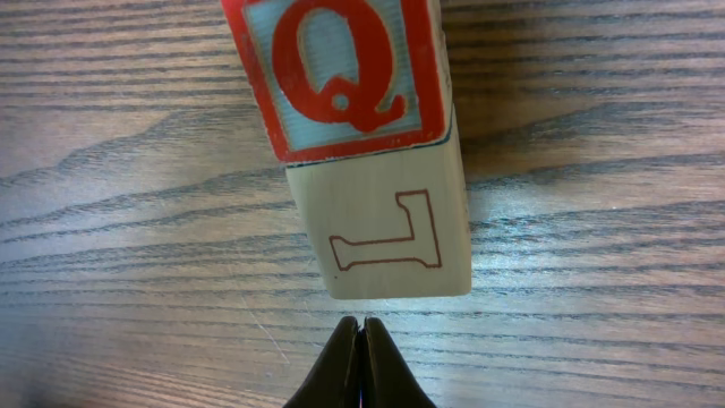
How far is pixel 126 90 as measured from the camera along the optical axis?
0.101 metres

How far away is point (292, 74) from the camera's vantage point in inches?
2.22

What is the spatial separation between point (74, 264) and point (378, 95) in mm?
152

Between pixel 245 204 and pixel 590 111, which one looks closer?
pixel 590 111

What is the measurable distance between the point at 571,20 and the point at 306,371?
136mm

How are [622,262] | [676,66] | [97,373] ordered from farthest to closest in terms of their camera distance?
1. [97,373]
2. [622,262]
3. [676,66]

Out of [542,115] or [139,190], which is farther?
[139,190]

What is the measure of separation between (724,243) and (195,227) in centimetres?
14.1

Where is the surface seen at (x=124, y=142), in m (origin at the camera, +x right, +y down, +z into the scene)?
(-0.071, -0.018, 0.110)

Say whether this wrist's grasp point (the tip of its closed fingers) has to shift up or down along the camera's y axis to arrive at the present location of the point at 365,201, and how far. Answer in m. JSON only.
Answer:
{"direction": "up", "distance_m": 0.035}

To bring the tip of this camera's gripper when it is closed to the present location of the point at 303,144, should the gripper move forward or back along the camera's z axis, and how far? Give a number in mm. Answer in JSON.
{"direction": "back", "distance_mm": 33}

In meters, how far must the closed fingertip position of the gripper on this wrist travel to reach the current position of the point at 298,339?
0.046

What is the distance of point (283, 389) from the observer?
14.9cm

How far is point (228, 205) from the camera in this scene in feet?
0.367

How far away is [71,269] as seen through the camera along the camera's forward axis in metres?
0.146

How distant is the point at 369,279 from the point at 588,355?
77 millimetres

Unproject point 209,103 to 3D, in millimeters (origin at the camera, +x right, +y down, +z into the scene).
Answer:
(-40, -26, 97)

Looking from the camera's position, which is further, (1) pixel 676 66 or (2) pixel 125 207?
(2) pixel 125 207

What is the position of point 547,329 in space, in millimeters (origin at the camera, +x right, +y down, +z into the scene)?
(54, 36, 105)

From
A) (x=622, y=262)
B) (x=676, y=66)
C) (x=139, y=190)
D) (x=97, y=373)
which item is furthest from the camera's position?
(x=97, y=373)

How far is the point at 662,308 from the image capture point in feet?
0.308

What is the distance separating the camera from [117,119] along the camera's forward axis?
10.7 centimetres

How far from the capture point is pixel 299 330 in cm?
13.0

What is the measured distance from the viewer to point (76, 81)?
0.341 feet

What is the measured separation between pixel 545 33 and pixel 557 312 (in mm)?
73

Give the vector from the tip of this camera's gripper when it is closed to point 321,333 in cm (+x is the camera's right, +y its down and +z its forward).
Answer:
(-1.3, 1.1, 3.4)
